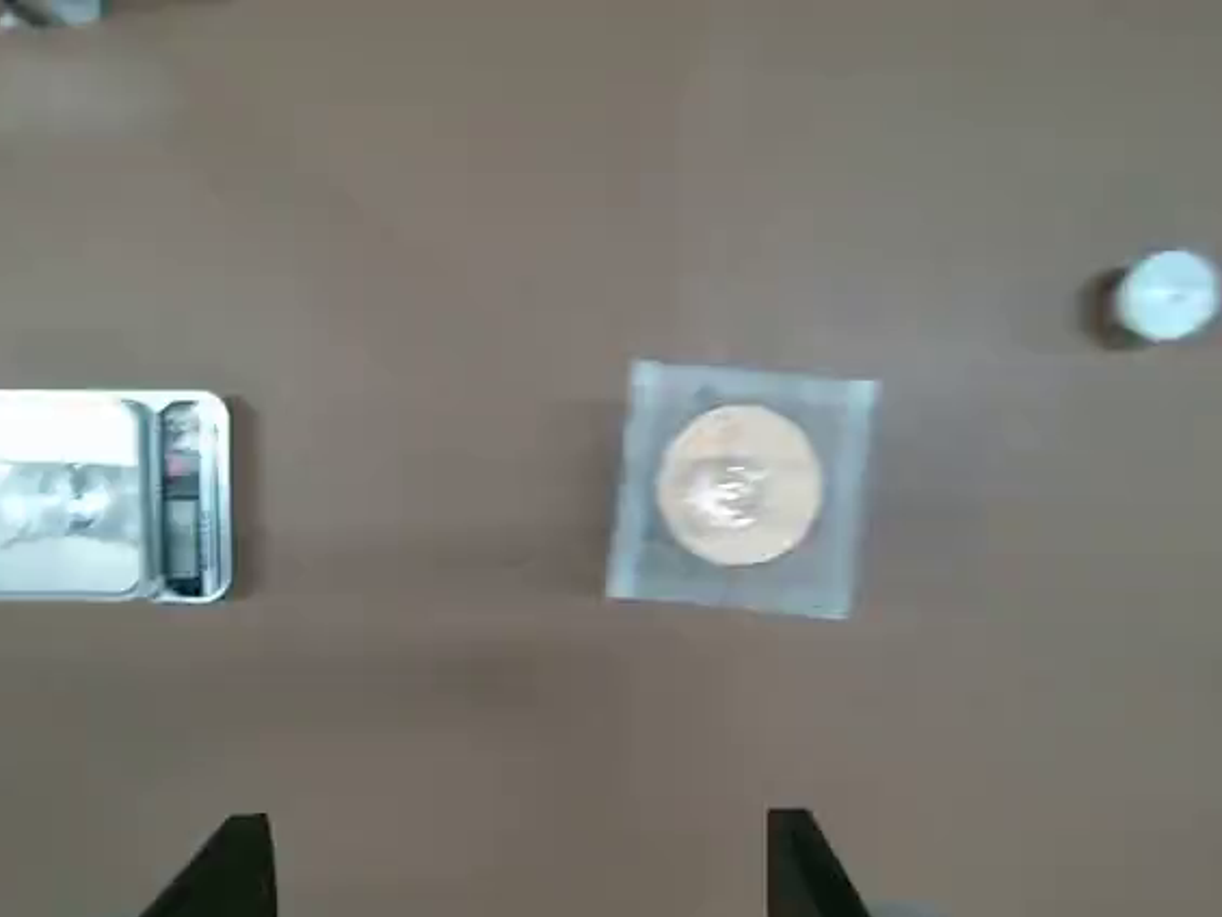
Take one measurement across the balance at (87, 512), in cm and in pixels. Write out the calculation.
True size ≈ 14.7 cm
Edge pixels: (87, 390), (87, 600)
Size in the image = 600 - 390 = 210 px
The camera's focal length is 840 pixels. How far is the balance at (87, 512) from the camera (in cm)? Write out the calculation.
Distance from the camera = focal length × true size / size in the image = 840 × 14.7 / 210 = 58.8 cm
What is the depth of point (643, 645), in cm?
57.4
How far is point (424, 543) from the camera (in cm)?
58.8
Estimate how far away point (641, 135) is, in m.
0.548
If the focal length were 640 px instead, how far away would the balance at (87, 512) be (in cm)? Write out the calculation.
Distance from the camera = focal length × true size / size in the image = 640 × 14.7 / 210 = 44.8 cm
